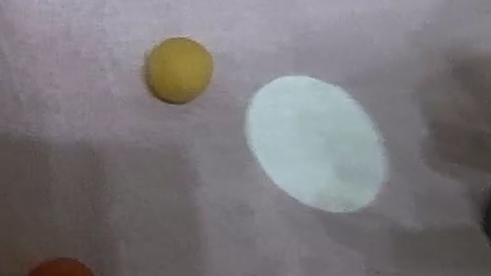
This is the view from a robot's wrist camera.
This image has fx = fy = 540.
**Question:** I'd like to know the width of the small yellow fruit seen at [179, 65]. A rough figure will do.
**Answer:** ~0.03 meters

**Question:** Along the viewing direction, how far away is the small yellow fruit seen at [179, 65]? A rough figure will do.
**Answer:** ~0.21 meters

